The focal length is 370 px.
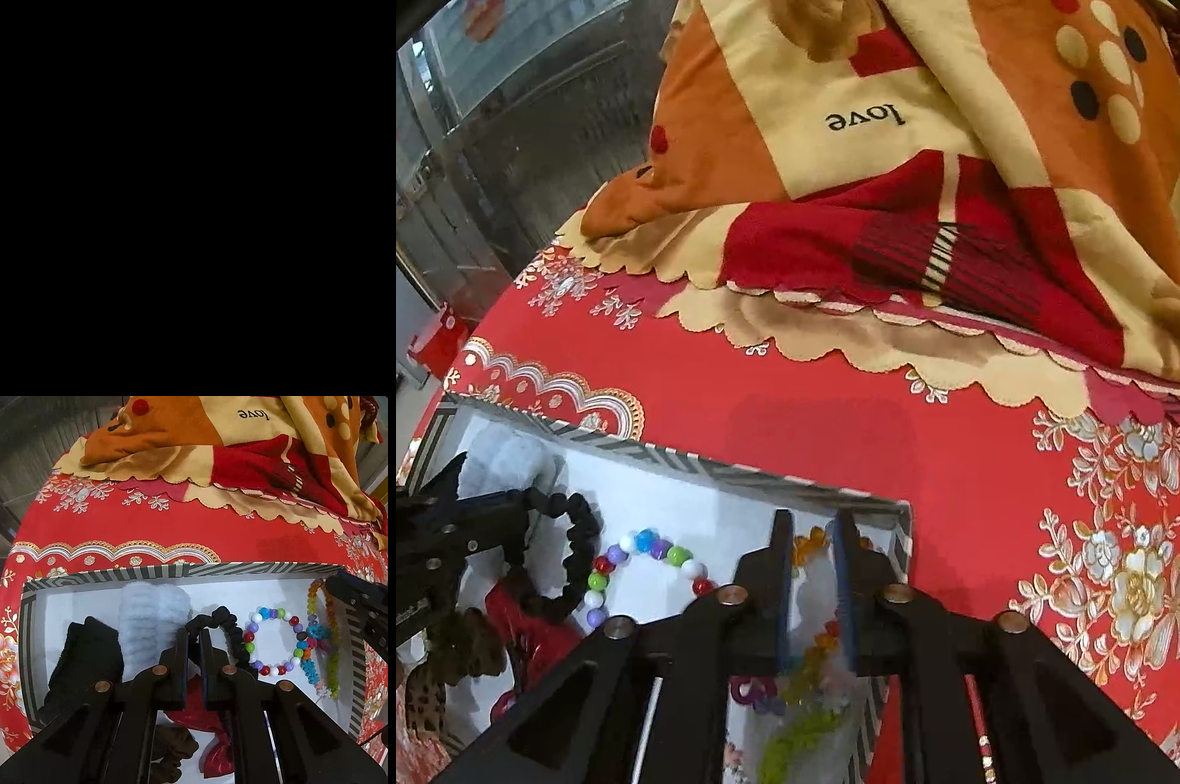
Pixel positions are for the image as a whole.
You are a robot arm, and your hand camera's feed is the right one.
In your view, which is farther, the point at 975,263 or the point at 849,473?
the point at 975,263

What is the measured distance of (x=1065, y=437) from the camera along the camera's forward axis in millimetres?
161

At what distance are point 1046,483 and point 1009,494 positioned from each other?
0.94 inches

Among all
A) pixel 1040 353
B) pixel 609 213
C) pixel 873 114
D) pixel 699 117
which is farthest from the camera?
pixel 609 213

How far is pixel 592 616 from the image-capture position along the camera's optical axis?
132 millimetres

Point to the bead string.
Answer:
(809, 681)

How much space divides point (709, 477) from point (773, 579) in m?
0.077

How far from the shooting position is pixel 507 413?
0.179 metres

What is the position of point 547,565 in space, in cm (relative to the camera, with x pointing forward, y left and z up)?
(15.4, 13.2, -8.8)

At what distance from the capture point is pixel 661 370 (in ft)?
0.711

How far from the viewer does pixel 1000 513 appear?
5.77 inches

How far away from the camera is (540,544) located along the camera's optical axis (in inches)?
6.31

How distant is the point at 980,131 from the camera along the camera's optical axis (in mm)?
180

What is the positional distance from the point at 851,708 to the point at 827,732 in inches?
0.59

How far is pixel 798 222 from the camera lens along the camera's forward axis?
0.224m

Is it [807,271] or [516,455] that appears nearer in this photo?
[516,455]

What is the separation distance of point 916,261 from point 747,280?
0.108 m

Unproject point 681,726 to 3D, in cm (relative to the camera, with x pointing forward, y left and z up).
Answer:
(3.7, 1.7, -5.0)
